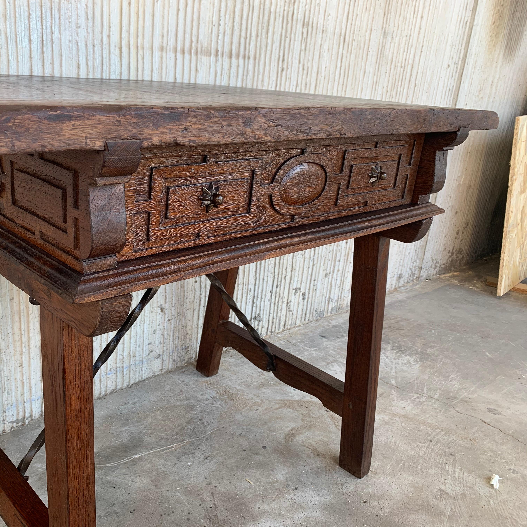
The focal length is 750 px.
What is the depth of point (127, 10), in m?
1.694
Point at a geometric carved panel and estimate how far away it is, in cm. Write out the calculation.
Position in the image: (263, 189)
Opposite edges: (128, 212), (416, 164)
Apparent size = √((416 - 128)² + (212 - 164)²) = 292 px
True size ≈ 49.1 cm
Depth = focal length · true size / apparent size = 750 · 49.1 / 292 = 126.1 cm
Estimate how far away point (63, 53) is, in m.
1.620
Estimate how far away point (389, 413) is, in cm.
202.0
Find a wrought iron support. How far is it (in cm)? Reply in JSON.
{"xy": [96, 368], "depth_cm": 138.4}
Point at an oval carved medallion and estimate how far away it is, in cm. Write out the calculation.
Position in the image: (301, 182)
Opposite edges: (280, 195), (324, 168)
Apparent size = √((324 - 280)² + (195 - 168)²) = 52 px
True size ≈ 8.9 cm
Depth = focal length · true size / apparent size = 750 · 8.9 / 52 = 128.4 cm
